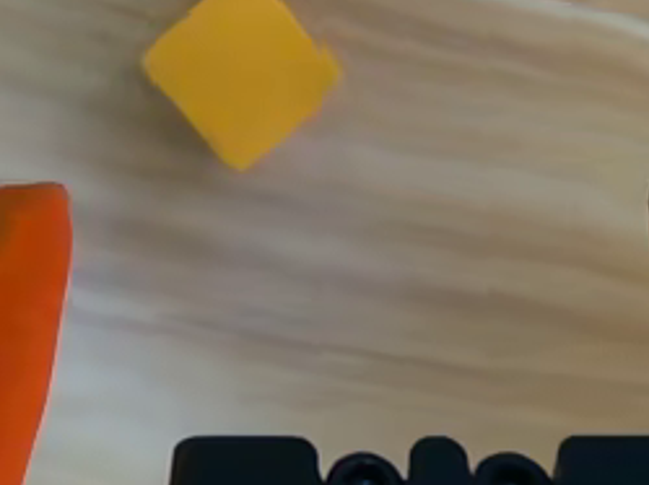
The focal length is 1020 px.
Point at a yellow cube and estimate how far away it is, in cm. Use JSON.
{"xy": [237, 66], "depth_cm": 26.2}
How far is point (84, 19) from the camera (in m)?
0.29
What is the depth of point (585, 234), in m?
0.33
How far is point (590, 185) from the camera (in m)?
0.33
